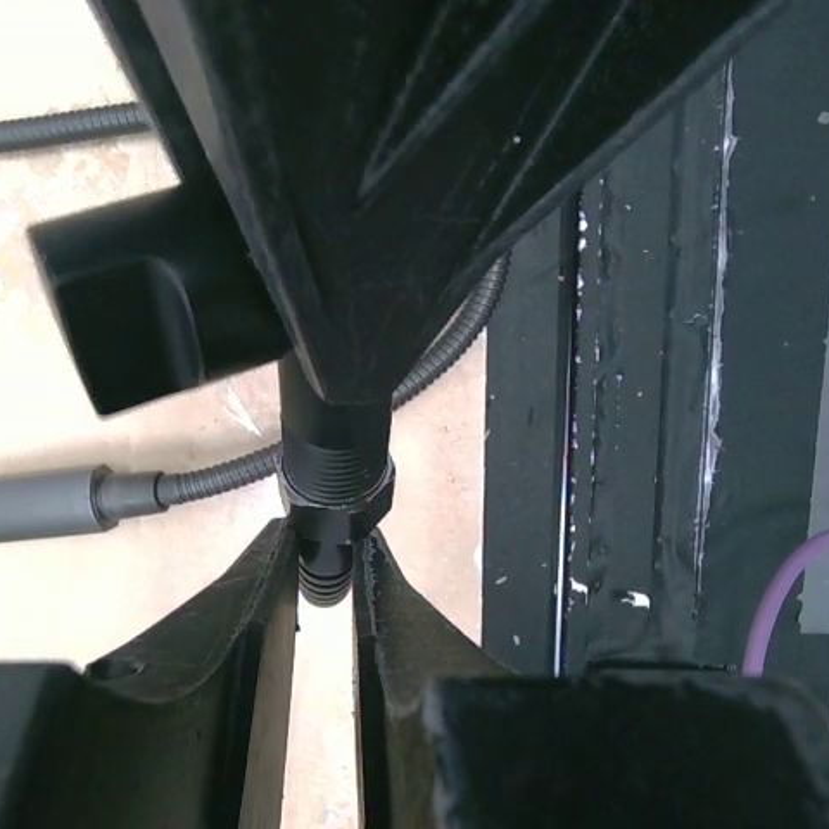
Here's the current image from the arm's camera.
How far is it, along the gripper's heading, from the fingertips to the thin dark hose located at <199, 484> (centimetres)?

10.1 centimeters

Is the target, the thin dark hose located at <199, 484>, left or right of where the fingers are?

left

